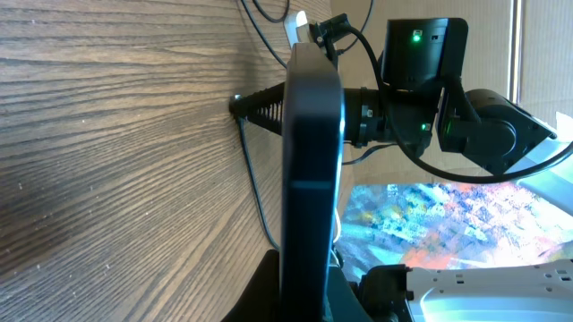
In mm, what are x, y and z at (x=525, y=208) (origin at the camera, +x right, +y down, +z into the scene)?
(714, 142, 863)

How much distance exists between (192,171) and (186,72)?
90mm

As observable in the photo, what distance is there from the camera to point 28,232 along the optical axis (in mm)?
148

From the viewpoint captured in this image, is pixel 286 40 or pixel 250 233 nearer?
pixel 250 233

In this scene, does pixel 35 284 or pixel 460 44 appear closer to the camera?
pixel 35 284

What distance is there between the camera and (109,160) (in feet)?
0.629

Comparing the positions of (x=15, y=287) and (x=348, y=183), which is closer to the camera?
(x=15, y=287)

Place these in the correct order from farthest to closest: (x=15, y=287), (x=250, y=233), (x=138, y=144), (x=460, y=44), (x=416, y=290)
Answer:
(x=416, y=290) → (x=250, y=233) → (x=460, y=44) → (x=138, y=144) → (x=15, y=287)

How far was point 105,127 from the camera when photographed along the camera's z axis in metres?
0.190

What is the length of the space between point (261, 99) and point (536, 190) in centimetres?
28.7

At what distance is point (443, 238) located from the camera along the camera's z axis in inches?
38.79

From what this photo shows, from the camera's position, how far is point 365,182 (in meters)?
1.016

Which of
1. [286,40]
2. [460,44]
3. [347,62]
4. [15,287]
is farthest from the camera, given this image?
[347,62]

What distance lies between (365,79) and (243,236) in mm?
715

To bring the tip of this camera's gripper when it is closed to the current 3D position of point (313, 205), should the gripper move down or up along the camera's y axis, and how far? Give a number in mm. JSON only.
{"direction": "up", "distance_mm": 26}

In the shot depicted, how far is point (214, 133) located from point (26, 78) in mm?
160

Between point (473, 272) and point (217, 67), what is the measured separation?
40.6cm

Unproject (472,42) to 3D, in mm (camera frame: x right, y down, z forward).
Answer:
(484, -312, 753)

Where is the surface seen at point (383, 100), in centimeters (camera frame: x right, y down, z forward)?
(9.5, -6.0, 28.7)

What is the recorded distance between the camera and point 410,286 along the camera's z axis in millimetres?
390

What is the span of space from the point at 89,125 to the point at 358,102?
229 millimetres

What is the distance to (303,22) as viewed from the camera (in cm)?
51.4

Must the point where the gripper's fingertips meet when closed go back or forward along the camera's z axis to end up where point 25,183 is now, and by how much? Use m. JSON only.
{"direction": "forward", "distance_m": 0.053}

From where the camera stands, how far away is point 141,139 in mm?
217

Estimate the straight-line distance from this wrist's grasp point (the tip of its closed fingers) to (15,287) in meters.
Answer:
0.145

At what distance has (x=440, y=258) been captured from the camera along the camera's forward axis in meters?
1.016

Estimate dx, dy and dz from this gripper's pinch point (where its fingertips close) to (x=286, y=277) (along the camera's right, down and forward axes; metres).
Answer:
(0.001, -0.010, -0.035)
